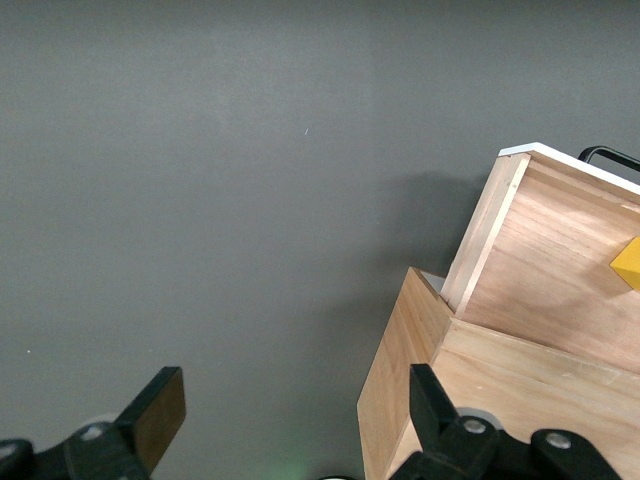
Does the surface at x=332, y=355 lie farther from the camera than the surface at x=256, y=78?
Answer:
Yes
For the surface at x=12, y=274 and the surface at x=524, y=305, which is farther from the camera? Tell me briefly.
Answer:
It's the surface at x=12, y=274.
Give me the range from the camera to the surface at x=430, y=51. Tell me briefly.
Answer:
Close to 21.0 inches.
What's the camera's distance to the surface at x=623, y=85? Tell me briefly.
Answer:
Maybe 21.2 inches.
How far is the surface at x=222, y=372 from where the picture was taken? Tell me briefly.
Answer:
The depth is 25.5 inches.
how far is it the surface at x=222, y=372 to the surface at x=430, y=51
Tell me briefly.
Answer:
Around 23.2 inches.
